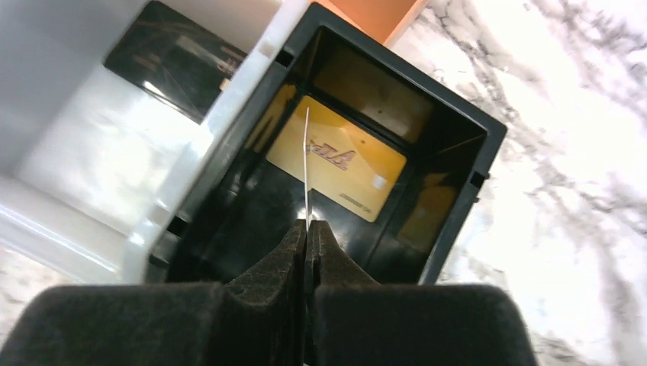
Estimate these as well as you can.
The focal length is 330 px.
When the spot at (578, 263) and the spot at (215, 211) are compared by camera distance, the farther is the spot at (578, 263).
The spot at (262, 49) lies at roughly 0.157 m from the camera.
The spot at (308, 191) has a depth from the camera of 0.223 m.
The offset in depth of the spot at (484, 78) relative to the spot at (42, 213) is 0.092 m.
The depth of the spot at (455, 222) is 0.163 m.
